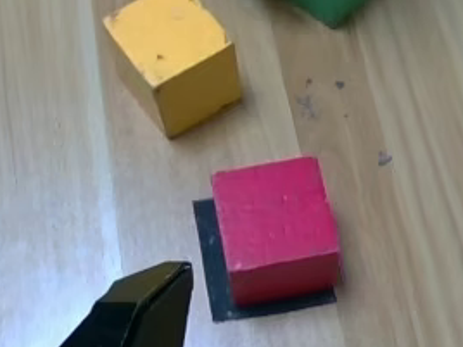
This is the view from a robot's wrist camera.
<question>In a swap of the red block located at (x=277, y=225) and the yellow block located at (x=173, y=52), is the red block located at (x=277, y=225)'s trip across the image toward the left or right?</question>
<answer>Left.</answer>
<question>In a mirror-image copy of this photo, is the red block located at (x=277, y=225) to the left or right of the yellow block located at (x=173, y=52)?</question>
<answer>Left.</answer>
